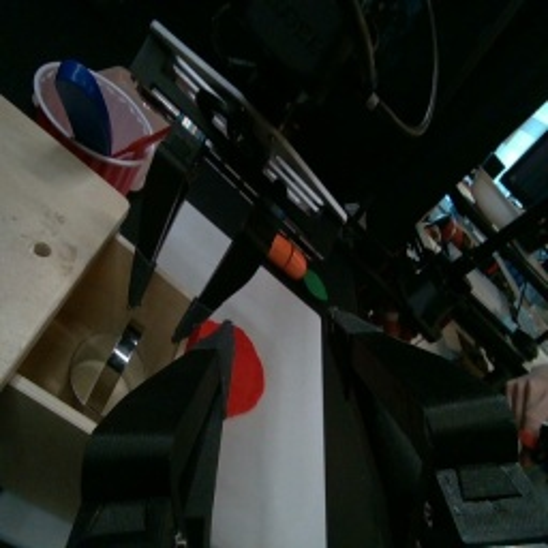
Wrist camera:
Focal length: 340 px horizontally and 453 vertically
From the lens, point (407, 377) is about 0.086m away.
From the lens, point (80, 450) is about 0.171m away.
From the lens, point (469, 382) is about 0.081m away.
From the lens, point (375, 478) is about 0.104m away.
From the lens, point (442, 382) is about 0.082m away.
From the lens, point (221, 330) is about 0.130m away.
